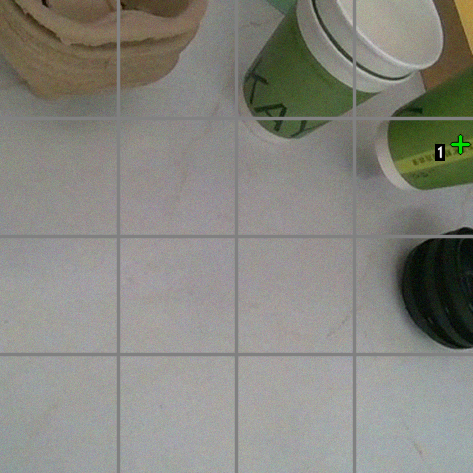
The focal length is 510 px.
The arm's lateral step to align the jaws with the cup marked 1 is 6 inches to the right.
